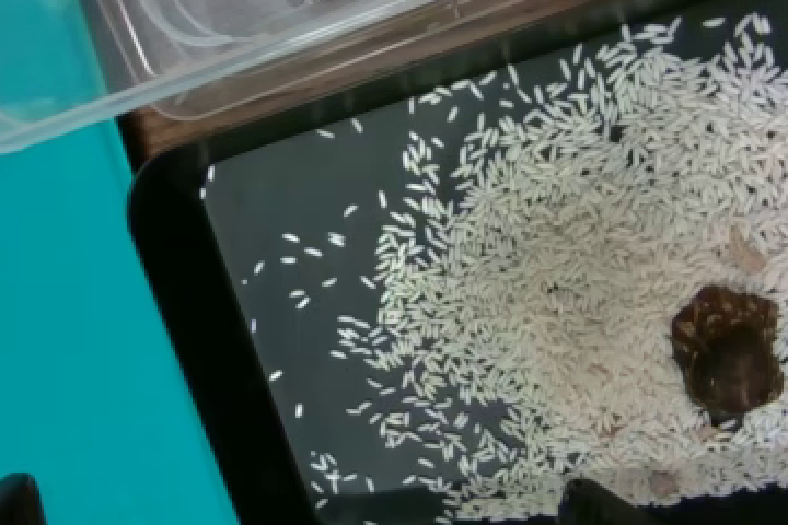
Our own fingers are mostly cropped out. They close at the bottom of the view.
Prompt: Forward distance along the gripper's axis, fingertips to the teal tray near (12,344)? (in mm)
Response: 208 millimetres.

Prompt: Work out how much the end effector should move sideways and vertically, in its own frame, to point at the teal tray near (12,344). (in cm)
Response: Left by 13.3 centimetres; down by 10.2 centimetres.

